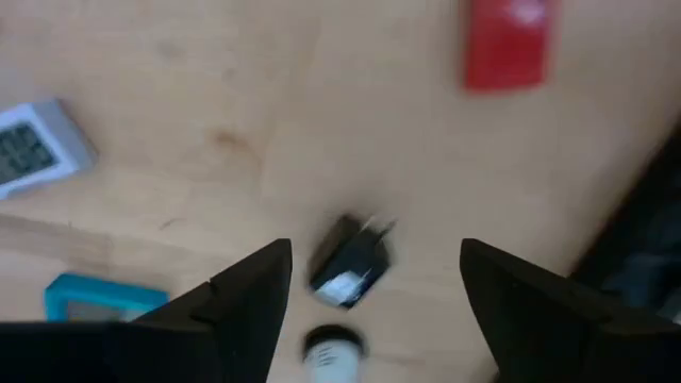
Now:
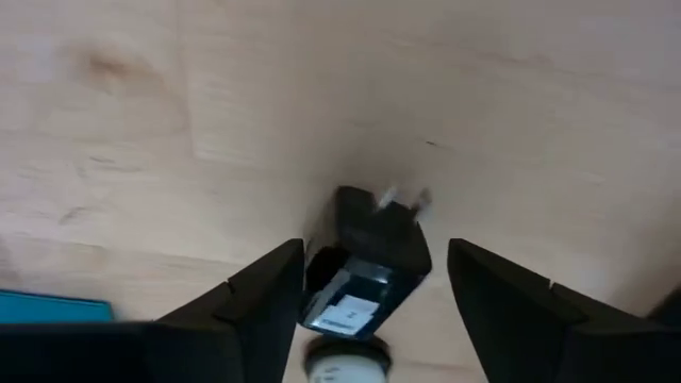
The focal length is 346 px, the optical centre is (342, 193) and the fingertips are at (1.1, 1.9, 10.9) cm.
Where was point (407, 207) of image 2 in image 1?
[378, 231]
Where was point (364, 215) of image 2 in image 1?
[354, 234]
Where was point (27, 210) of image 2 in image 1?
[140, 219]
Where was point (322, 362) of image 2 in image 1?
[318, 345]
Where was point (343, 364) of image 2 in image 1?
[334, 345]
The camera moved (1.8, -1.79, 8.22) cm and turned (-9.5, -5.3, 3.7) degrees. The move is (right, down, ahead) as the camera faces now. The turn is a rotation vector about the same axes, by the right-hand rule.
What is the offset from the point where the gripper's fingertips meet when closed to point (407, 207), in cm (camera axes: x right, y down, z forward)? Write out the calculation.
Match in image 1: (378, 231)
Lens distortion: small
With the camera's turn undone = (378, 231) rotated by (9.5, 5.3, -3.7) degrees = (411, 170)
Shift in y = 170 - 207 = -37 px
Pixels from centre = 170 - 193 = -23 px
Depth = (focal length × move down - pixels from centre × move ahead) / shift = (346 × (-1.79) - (-23) × 8.22) / (-37) = (-619.34 - (-189.06)) / (-37) = -430.28 / (-37) = 11.6 cm
Right of the camera = (x - centre x) × depth / focal length = (407 - 342) × 11.6 / 346 = 2.2 cm
Down from the camera = (y - centre y) × depth / focal length = (207 - 193) × 11.6 / 346 = 0.5 cm
From the fingertips = (right, down, depth) - fingertips = (2.2, 0.5, 11.6) - (1.1, 1.9, 10.9) = (1.1, -1.4, 0.7) cm
Is that point where the fingertips would close? maybe
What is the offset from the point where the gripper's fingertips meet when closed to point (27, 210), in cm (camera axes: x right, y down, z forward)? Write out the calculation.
Match in image 1: (140, 219)
Lens distortion: small
With the camera's turn undone = (140, 219) rotated by (9.5, 5.3, -3.7) degrees = (181, 173)
Shift in x = 181 - 27 = 154 px
Pixels from centre = 181 - 342 = -161 px
Depth = (focal length × move right - pixels from centre × move ahead) / shift = (346 × 1.8 - (-161) × 8.22) / 154 = (622.8 - (-1323.42)) / 154 = 1946.22 / 154 = 12.6 cm
Right of the camera = (x - centre x) × depth / focal length = (27 - 342) × 12.6 / 346 = -11.5 cm
Down from the camera = (y - centre y) × depth / focal length = (210 - 193) × 12.6 / 346 = 0.6 cm
From the fingertips = (right, down, depth) - fingertips = (-11.5, 0.6, 12.6) - (1.1, 1.9, 10.9) = (-12.6, -1.3, 1.7) cm
Is that point where the fingertips would close? no
